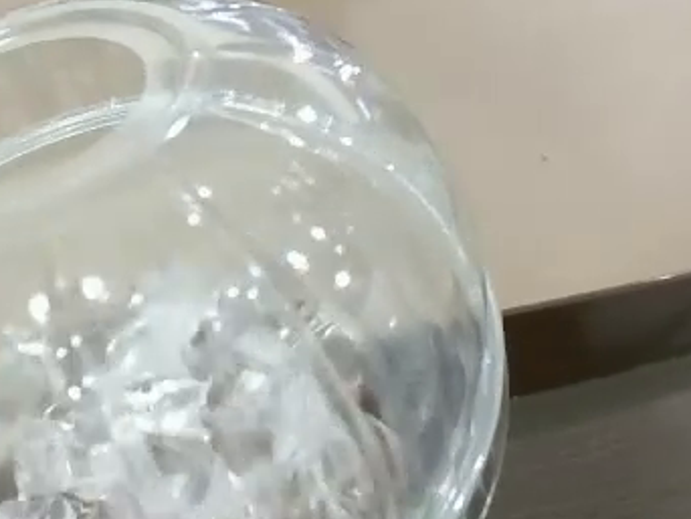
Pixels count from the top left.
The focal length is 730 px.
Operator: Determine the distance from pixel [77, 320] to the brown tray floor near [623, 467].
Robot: Roughly 7.6 inches.
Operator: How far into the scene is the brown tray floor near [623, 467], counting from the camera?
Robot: Depth: 8.8 inches.
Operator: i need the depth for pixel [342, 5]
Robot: 17.7 inches, roughly.
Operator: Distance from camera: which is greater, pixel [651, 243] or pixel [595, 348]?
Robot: Pixel [651, 243] is deeper.
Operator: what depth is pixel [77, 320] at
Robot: The camera is 3.5 inches from pixel [77, 320].
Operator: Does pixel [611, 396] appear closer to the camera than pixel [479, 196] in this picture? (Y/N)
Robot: Y.
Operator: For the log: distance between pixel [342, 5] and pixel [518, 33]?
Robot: I get 4.4 inches.
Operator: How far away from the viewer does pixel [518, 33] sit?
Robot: About 16.5 inches.
